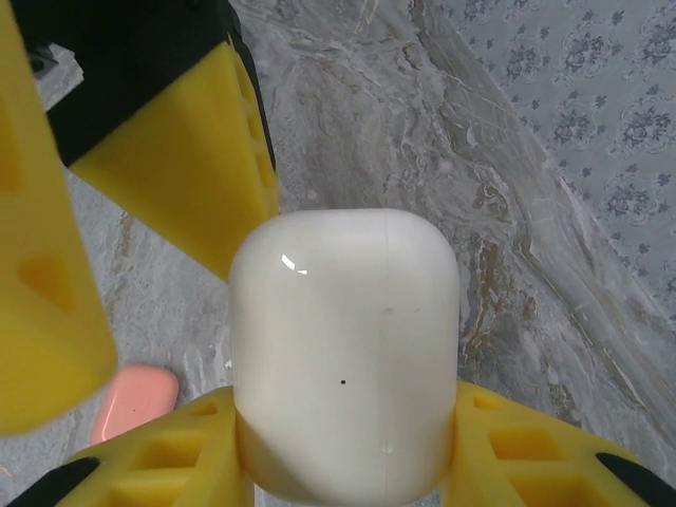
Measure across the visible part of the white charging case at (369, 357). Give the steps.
Real span ≈ 4.1 cm
Opposite edges: (232, 357), (455, 357)
Span in the image = 455 − 232 = 223 px
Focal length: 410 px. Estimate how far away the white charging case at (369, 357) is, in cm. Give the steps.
Distance from the camera = focal length × real span / span in the image = 410 × 4.1 / 223 = 7.5 cm
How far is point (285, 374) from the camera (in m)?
0.072
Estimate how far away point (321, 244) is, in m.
0.072
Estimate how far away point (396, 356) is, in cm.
7.1
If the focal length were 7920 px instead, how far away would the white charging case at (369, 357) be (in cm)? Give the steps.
Distance from the camera = focal length × real span / span in the image = 7920 × 4.1 / 223 = 145.6 cm
